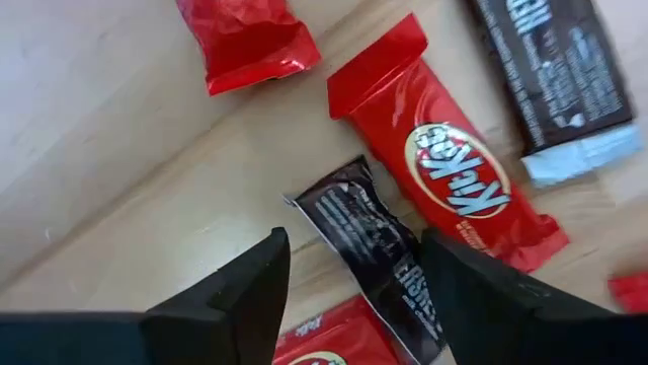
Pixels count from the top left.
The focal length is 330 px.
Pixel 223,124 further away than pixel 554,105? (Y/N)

Y

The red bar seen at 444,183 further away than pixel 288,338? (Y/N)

N

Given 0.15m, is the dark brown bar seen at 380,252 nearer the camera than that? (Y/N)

Y

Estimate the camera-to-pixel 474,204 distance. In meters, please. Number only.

0.103

